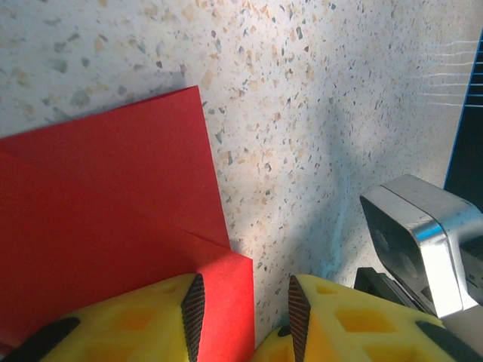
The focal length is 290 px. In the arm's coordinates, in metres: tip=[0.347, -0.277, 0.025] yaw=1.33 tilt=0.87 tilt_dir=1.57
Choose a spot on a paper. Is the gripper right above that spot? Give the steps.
Paper: pixel (113, 204)
Where the gripper would land: (217, 273)
Offset right in the image ≈ -0.032 m
Offset up in the image ≈ 0.035 m
Image right, in the arm's axes = (cos(yaw), sin(yaw)) = (cos(1.33), sin(1.33)) = (0.238, 0.971)
Image up, in the arm's axes = (-sin(yaw), cos(yaw)) = (-0.971, 0.238)
Move = offset right × image right + offset up × image up = -0.032 × (0.238, 0.971) + 0.035 × (-0.971, 0.238) = (-0.042, -0.023) m
Target = tip + move = (0.347, -0.277) + (-0.042, -0.023) = (0.305, -0.300) m
Length of the move = √((-0.042)² + (-0.023)²) = 0.048 m
Lined up (within 0.02 m)? 0.048 ≥ 0.02, so no
